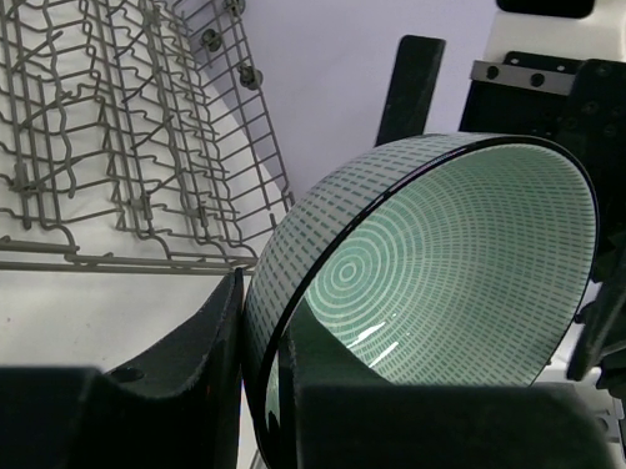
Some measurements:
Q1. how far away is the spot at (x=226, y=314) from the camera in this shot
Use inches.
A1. 4.3

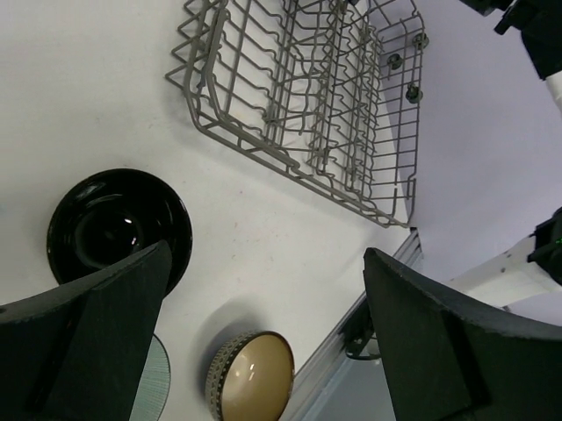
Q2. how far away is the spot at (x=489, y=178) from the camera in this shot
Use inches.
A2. 28.2

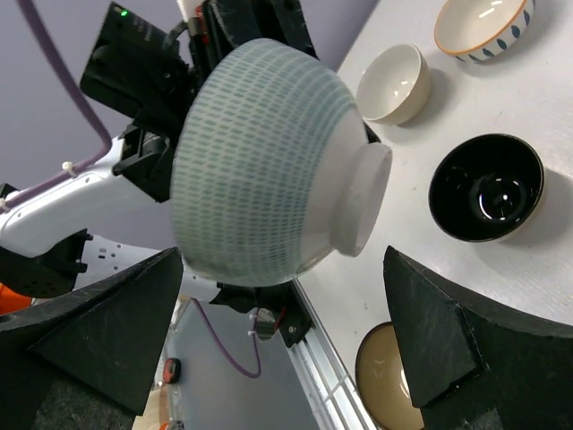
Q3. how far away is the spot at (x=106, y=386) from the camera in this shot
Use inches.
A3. 3.6

